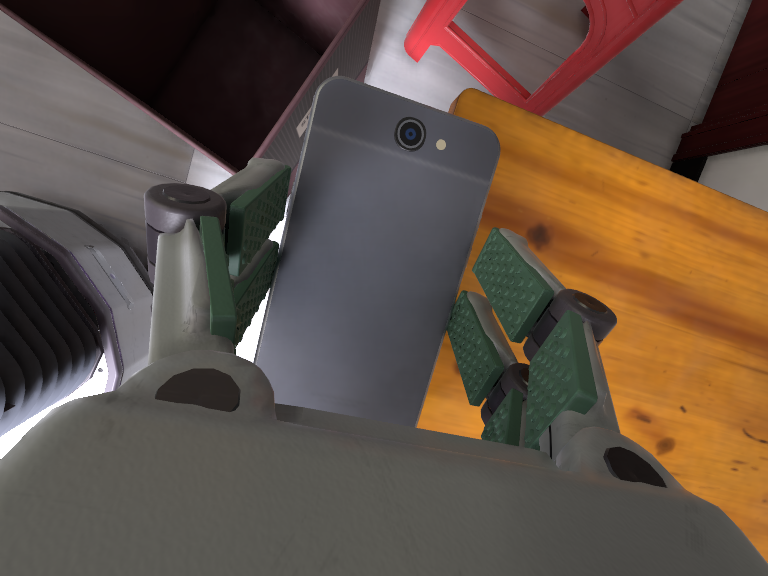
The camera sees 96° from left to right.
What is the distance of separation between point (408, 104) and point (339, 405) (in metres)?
0.13

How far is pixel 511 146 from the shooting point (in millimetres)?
226

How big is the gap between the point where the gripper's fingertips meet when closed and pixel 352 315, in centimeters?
2.6

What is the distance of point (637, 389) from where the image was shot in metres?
0.27

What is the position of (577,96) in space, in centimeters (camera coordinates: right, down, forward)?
(51.6, -51.1, 92.0)

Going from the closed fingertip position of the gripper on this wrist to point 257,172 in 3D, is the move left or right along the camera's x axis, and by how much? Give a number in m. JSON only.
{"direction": "left", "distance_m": 0.035}

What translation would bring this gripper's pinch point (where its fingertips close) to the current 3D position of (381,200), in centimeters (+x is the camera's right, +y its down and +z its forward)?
(0.1, -2.9, 0.9)

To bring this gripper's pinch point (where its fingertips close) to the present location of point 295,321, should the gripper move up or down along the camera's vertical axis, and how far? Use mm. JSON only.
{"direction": "down", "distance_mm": 20}

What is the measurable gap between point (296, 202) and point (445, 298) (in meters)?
0.07

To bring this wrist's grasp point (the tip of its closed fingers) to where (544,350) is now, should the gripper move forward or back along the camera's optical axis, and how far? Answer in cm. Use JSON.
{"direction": "back", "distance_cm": 3.8}

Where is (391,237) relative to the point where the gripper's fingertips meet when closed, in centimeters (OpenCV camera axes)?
(0.5, -1.4, 1.2)

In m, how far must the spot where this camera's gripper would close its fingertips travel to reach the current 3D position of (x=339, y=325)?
0.03

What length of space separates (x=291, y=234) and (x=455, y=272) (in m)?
0.07

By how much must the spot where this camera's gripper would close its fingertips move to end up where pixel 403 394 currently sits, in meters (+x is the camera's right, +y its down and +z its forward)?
(0.011, 0.054, 0.026)

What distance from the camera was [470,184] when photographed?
0.465ft

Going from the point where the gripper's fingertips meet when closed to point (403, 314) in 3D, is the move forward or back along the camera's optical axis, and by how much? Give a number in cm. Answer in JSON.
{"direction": "forward", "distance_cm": 1.9}

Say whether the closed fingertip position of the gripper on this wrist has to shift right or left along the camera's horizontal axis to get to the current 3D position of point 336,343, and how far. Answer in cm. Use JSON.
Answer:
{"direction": "left", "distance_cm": 1.8}

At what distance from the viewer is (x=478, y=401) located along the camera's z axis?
119mm

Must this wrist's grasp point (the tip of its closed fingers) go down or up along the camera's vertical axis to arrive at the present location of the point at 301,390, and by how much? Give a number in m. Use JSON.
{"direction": "down", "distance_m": 0.050}

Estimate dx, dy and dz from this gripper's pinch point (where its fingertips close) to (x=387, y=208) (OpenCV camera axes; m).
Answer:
(0.004, -0.026, 0.010)
